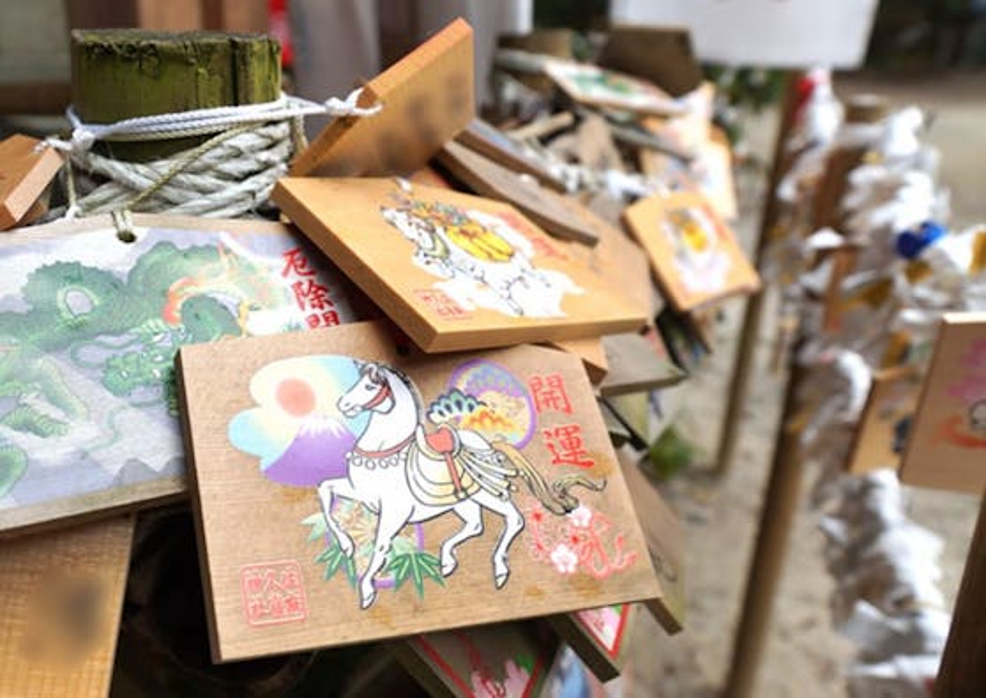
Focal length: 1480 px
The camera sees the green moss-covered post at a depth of 568 mm.
